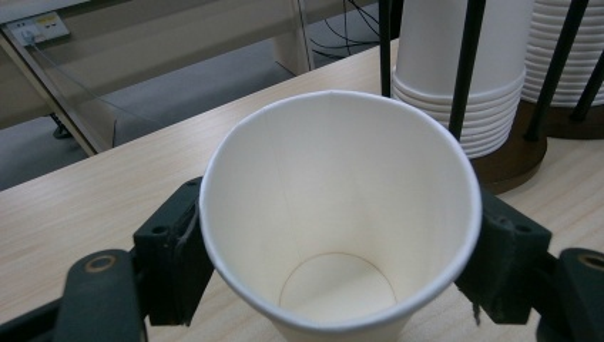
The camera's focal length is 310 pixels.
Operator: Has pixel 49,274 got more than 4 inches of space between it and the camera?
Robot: Yes
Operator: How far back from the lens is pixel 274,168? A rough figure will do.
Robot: That's 4 inches.
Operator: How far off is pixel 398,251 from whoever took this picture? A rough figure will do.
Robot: 4 inches, roughly.
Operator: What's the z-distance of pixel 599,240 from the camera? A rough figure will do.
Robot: Roughly 6 inches from the viewpoint.
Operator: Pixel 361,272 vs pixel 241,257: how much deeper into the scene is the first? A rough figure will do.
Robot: 2 inches more distance.
